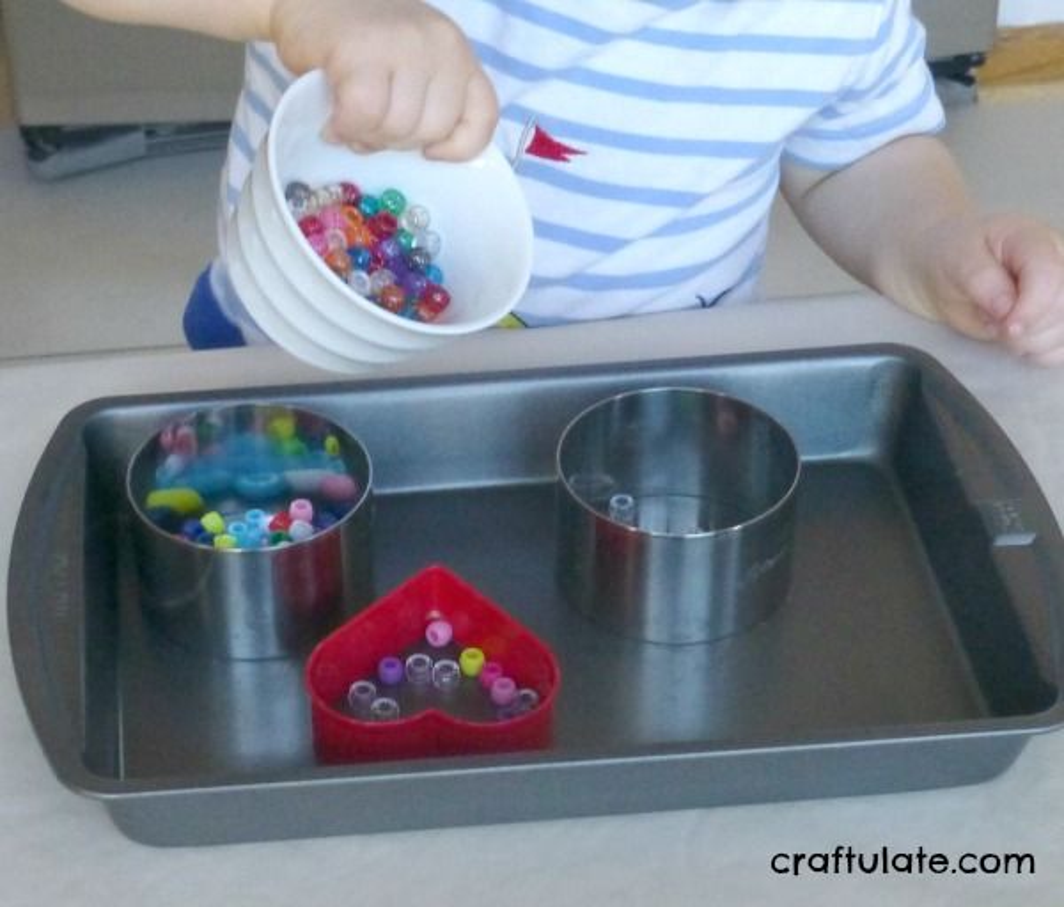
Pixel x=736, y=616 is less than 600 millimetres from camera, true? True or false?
false
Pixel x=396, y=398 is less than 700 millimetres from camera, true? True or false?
false
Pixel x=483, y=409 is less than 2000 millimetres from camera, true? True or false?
true
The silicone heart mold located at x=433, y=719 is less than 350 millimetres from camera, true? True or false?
false
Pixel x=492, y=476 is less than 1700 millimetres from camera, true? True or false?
true
